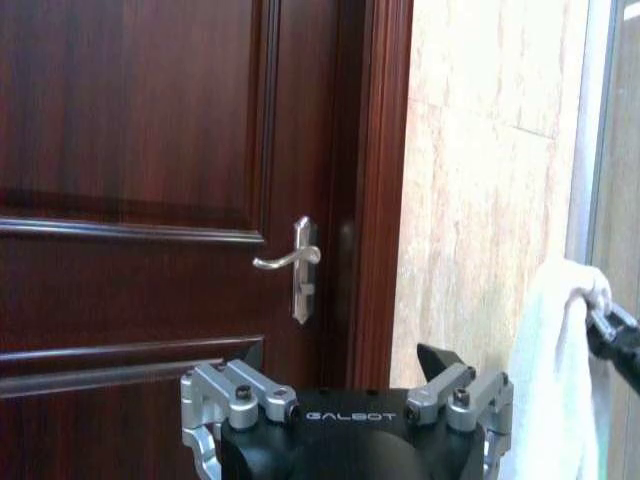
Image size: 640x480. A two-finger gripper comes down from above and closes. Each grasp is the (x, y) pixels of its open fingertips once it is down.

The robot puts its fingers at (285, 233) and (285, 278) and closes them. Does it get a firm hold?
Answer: Yes

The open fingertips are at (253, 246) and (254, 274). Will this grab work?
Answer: No

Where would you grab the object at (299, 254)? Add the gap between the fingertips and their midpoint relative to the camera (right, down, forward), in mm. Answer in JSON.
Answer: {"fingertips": [[283, 242], [285, 269]], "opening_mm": 35, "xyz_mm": [-72, 18, 568]}

